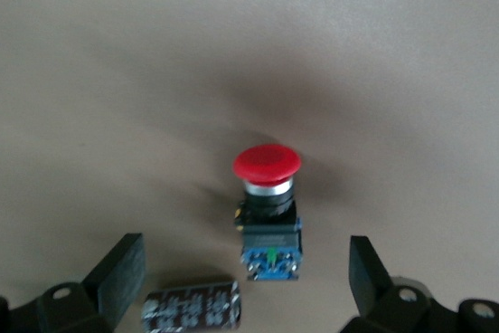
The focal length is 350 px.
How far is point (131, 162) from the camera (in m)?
0.22
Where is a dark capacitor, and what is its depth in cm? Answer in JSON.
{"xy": [191, 311], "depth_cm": 22.7}
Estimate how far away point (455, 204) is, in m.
0.23
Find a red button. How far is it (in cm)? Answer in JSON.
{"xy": [267, 169], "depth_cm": 19.5}
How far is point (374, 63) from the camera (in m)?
0.20
